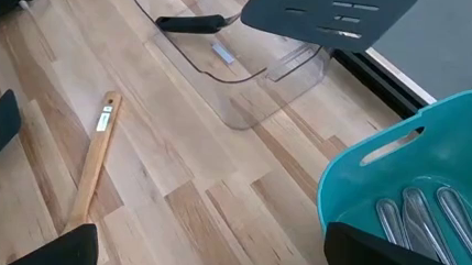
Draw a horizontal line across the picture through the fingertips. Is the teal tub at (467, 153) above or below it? above
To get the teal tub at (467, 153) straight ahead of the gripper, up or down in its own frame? down
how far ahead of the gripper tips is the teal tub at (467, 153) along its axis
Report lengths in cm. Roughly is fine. 21
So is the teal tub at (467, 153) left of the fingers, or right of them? right
